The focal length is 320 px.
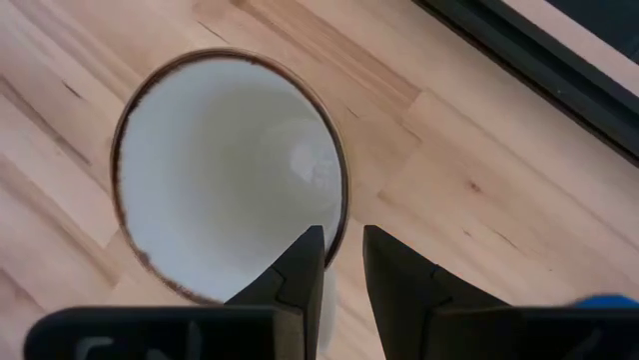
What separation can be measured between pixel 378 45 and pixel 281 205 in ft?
0.43

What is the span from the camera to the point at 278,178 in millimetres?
235

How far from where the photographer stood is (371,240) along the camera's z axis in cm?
9.5

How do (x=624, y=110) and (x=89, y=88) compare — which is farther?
(x=89, y=88)

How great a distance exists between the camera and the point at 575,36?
18.2 cm

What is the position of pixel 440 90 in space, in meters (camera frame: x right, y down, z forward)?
(0.081, -0.060, 0.210)

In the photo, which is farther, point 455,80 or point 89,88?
point 89,88

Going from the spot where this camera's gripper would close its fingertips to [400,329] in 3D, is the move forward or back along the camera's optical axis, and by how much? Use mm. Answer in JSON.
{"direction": "back", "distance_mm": 33}

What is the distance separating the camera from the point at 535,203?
20.5cm

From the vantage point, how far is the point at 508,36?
0.19m

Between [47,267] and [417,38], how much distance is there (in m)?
0.38

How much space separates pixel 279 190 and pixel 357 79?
0.314ft

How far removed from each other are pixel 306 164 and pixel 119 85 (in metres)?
0.17

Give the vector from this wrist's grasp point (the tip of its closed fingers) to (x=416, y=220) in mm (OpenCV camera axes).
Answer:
(59, 8, 113)

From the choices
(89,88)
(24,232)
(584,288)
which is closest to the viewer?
(584,288)

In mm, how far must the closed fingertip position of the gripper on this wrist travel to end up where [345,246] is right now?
130

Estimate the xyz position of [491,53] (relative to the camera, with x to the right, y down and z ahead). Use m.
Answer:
(0.111, -0.081, 0.202)

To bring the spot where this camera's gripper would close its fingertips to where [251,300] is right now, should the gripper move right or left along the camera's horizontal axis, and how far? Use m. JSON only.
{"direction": "left", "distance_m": 0.023}

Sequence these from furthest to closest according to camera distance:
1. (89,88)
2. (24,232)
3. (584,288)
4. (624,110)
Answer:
(24,232), (89,88), (584,288), (624,110)

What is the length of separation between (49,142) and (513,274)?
0.39m

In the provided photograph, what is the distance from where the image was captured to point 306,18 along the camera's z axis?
0.22 metres

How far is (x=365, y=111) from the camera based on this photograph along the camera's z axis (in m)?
0.22

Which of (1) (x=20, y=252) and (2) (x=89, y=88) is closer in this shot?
(2) (x=89, y=88)

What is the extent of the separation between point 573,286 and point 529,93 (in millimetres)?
126

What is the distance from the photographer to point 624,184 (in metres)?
0.19

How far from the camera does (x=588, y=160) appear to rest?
19.6 centimetres

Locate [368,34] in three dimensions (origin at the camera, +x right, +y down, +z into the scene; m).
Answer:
(0.035, -0.099, 0.217)
